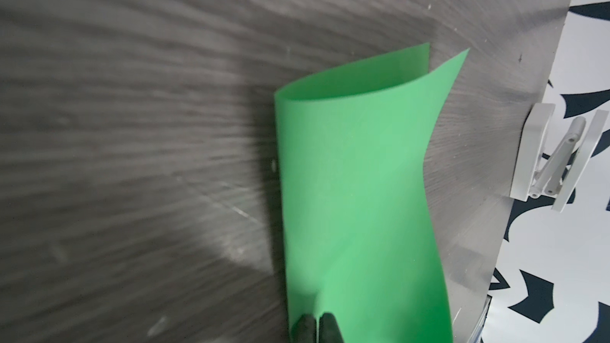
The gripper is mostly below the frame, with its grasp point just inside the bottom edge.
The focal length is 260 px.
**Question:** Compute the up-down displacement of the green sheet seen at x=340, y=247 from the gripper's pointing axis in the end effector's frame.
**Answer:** 2.4 cm up.

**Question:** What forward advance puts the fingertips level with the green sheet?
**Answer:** 1.5 cm.

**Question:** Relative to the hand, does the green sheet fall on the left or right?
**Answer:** Right.

